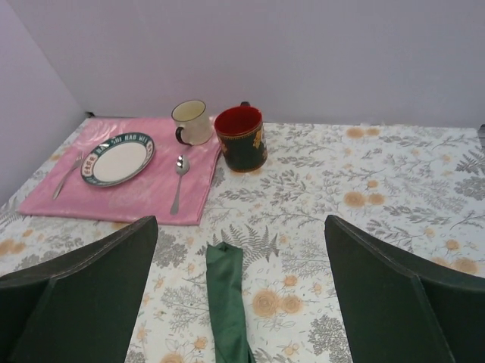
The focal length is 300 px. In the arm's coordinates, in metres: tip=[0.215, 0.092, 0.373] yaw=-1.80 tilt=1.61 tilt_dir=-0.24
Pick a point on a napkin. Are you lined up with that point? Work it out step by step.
Napkin: at (224, 257)
Spot straight below the gripper: below the image
Offset right in the image ≈ -0.098 m
Offset up in the image ≈ 0.171 m
Image right, in the arm's axes = (cos(yaw), sin(yaw)) = (cos(-1.80), sin(-1.80)) = (-0.227, -0.974)
Image up, in the arm's axes = (-sin(yaw), cos(yaw)) = (0.974, -0.227)
Move = offset right × image right + offset up × image up = -0.098 × (-0.227, -0.974) + 0.171 × (0.974, -0.227) = (0.189, 0.057) m
Goal = tip + move = (0.215, 0.092) + (0.189, 0.057) = (0.404, 0.149) m
Distance to move = √(0.189² + 0.057²) = 0.197 m
Lined up (within 0.02 m)? 0.197 ≥ 0.02, so no
